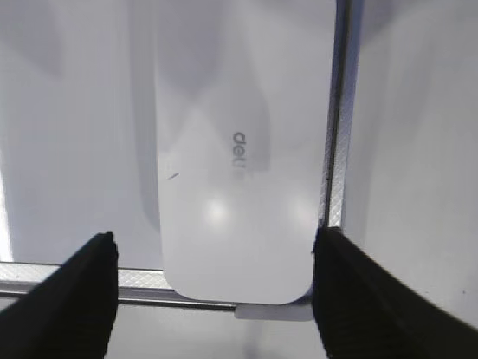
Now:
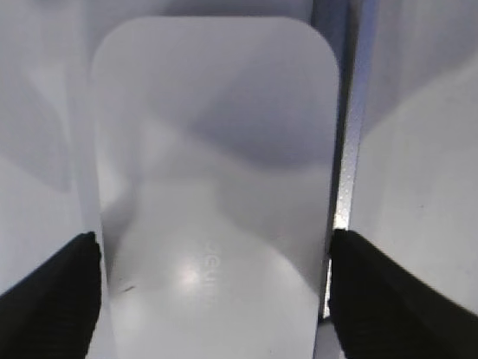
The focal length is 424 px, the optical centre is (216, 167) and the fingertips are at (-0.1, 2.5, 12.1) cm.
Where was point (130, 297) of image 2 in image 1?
[174, 184]
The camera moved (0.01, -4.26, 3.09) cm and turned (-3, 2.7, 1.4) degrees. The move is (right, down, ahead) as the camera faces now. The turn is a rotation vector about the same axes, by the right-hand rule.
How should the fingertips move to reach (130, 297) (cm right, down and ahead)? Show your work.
In image 1: (174, 184)
Lens distortion: small
Without the rotation = (174, 184) rotated by (3, -2.7, -1.4) degrees = (154, 163)
Parallax in y = 163 - 297 = -134 px
Pixels from centre = 163 - 167 = -4 px
Depth = (focal length · move down - pixels from centre · move ahead) / parallax = (424 · (-4.26) - (-4) · 3.09) / (-134) = (-1806.24 - (-12.36)) / (-134) = -1793.88 / (-134) = 13.4 cm
Right of the camera = (x - centre x) · depth / focal length = (130 - 216) · 13.4 / 424 = -2.7 cm
Down from the camera = (y - centre y) · depth / focal length = (297 - 167) · 13.4 / 424 = 4.1 cm
Offset = (right, down, depth) - fingertips = (-2.7, 4.1, 13.4) - (-0.1, 2.5, 12.1) = (-2.6, 1.6, 1.3) cm
Would the fingertips close on that exact spot? no
